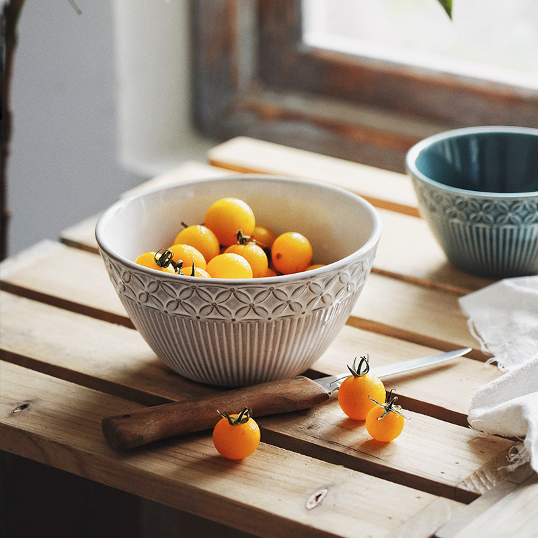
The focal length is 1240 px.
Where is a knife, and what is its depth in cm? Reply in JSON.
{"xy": [238, 399], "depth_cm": 64.0}
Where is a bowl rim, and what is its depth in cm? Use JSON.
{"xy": [240, 282], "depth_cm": 61.4}
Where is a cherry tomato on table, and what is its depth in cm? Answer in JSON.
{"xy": [360, 391], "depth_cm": 63.7}
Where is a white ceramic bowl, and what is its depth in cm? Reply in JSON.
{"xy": [241, 306], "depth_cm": 62.2}
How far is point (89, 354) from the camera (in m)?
0.71
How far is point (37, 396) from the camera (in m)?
0.67
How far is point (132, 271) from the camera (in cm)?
63.2
